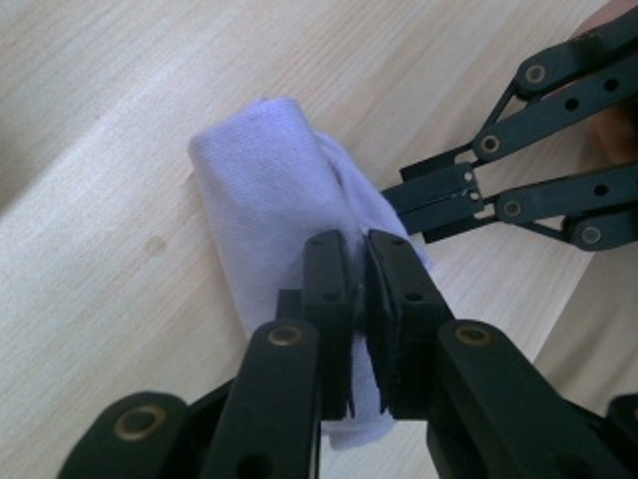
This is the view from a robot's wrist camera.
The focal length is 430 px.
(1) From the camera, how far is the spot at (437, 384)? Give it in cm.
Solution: Its depth is about 7 centimetres.
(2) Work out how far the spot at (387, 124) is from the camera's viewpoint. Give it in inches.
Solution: 7 inches, roughly.
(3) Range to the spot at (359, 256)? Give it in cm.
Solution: Roughly 10 centimetres from the viewpoint.
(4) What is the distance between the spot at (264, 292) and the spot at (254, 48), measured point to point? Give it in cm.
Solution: Around 9 centimetres.
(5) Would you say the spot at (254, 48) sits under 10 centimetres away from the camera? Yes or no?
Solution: No.
